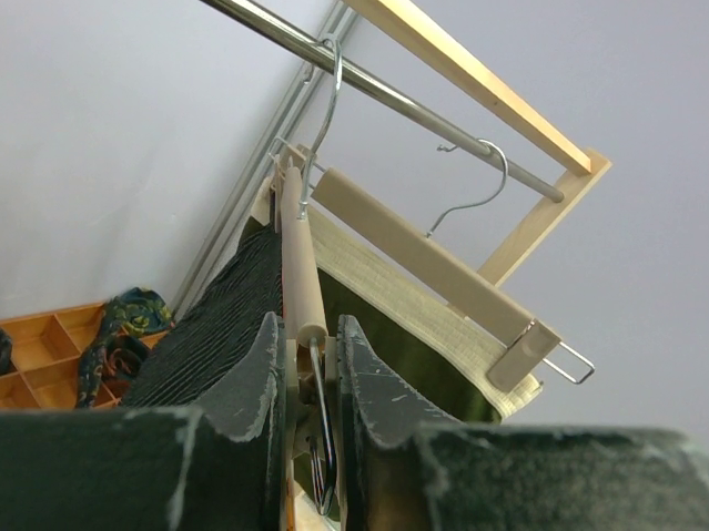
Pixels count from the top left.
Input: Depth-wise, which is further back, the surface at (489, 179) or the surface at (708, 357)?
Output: The surface at (489, 179)
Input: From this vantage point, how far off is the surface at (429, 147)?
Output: 0.674 m
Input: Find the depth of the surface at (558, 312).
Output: 0.613 m
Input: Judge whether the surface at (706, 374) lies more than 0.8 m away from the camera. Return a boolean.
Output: False
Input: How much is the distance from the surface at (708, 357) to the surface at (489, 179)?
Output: 0.312 m
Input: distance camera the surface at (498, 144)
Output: 0.633 m
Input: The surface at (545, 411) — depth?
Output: 0.630 m
